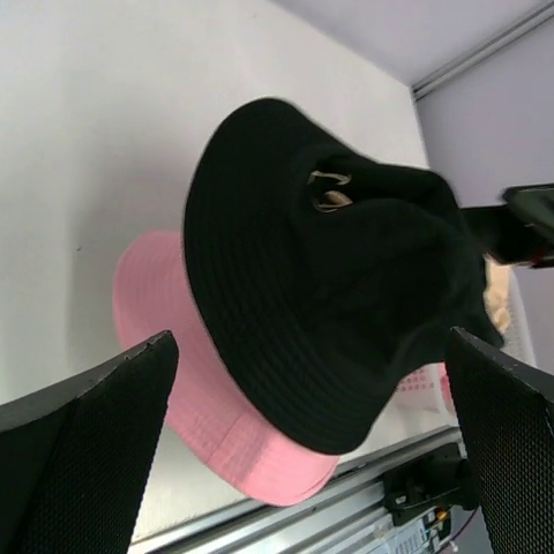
Query: Scrolling through this picture from its lower end, which of the pink hat at (x=211, y=414) or the black hat at (x=337, y=264) do you come across first?
Result: The pink hat.
Query: If you tore the picture into two strips with a vertical tear separating the pink hat at (x=211, y=414) from the black hat at (x=337, y=264), which strip would the pink hat at (x=211, y=414) be on, the left or right strip?
Result: Left.
Query: To correct an aim that landed on the black hat at (x=337, y=264) when the pink hat at (x=211, y=414) was the target, which way in the image should it move, left or right?
Result: Left.
Query: Rejecting the object shown lower in the frame, which of the black hat at (x=337, y=264) or the pink hat at (x=211, y=414) would be chosen?
Result: The black hat.
